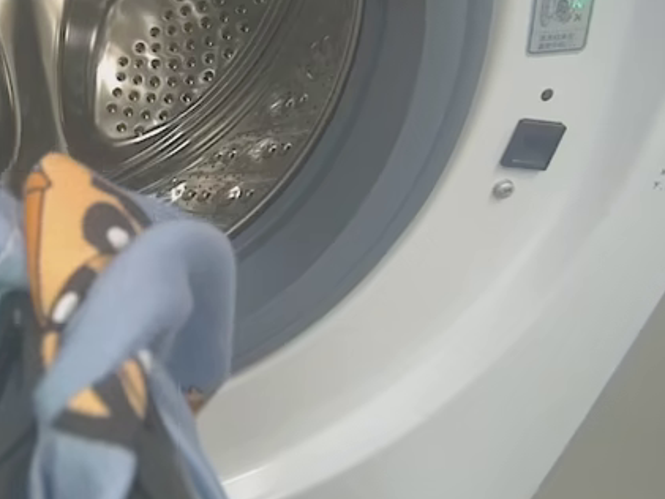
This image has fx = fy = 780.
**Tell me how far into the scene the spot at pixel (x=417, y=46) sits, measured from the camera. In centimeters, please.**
31.5 centimeters.

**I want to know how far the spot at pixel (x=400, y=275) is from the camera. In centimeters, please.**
Somewhere near 38.2 centimeters.

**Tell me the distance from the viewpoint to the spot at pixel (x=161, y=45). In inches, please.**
24.0 inches.

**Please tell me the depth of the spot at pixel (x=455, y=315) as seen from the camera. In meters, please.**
Its depth is about 0.406 meters.

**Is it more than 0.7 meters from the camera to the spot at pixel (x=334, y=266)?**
No

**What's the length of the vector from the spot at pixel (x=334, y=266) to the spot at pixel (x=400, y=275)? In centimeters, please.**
It comes to 3.4 centimeters.

